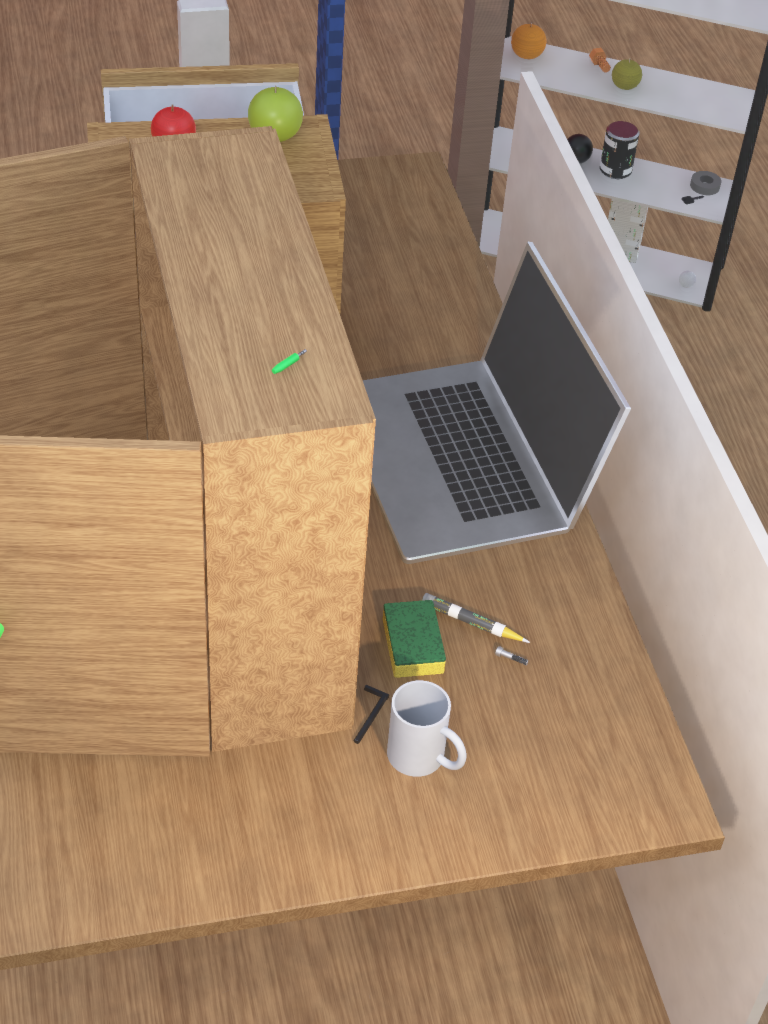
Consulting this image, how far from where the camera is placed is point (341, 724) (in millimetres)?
2054

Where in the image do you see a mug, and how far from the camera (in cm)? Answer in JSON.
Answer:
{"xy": [421, 742], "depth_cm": 197.4}

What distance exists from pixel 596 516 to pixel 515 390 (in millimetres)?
390

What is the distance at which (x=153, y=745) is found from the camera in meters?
2.005

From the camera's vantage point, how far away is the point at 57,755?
201.5 centimetres

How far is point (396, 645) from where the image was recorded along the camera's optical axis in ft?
6.959

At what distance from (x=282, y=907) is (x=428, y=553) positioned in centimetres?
55.7

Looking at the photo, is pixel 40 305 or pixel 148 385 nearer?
pixel 40 305

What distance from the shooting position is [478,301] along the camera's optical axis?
264.5cm

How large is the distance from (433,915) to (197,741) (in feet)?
3.057

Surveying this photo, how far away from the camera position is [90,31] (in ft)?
15.072

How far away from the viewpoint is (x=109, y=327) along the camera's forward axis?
2192mm

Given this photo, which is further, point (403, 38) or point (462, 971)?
point (403, 38)

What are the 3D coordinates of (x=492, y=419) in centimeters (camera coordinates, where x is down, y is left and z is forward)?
(-13.3, -15.6, 244.2)

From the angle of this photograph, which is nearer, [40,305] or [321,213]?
[40,305]

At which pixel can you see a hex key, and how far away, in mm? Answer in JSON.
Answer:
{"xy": [373, 713], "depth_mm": 2075}

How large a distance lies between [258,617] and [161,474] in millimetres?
259

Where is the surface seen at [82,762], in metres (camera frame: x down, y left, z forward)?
(0.296, 0.356, 2.011)

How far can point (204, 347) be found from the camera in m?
1.762
